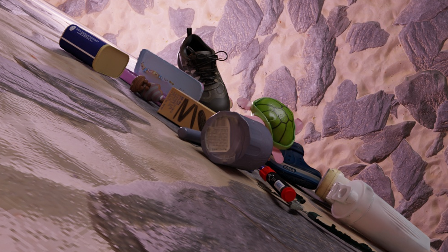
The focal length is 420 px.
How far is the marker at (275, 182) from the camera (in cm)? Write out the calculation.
Opposite edges: (261, 167), (294, 200)
Actual span across the line of sight ≈ 7.1 cm
Apparent span = √((294 − 261)² + (200 − 167)²) = 47 px
Depth = focal length × actual span ÷ apparent span = 420 × 7.1 ÷ 47 = 63.4 cm
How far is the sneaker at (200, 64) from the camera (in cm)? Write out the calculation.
Opposite edges: (187, 28), (229, 110)
Actual span across the line of sight ≈ 21.3 cm
Apparent span = √((229 − 187)² + (110 − 28)²) = 92 px
Depth = focal length × actual span ÷ apparent span = 420 × 21.3 ÷ 92 = 97.2 cm
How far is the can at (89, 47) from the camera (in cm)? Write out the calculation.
Opposite edges: (61, 34), (124, 70)
Actual span across the line of sight ≈ 14.2 cm
Apparent span = √((124 − 61)² + (70 − 34)²) = 73 px
Depth = focal length × actual span ÷ apparent span = 420 × 14.2 ÷ 73 = 81.7 cm
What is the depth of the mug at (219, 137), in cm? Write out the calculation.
Opposite edges: (180, 128), (263, 164)
Actual span across the line of sight ≈ 14.2 cm
Apparent span = √((263 − 180)² + (164 − 128)²) = 90 px
Depth = focal length × actual span ÷ apparent span = 420 × 14.2 ÷ 90 = 66.3 cm
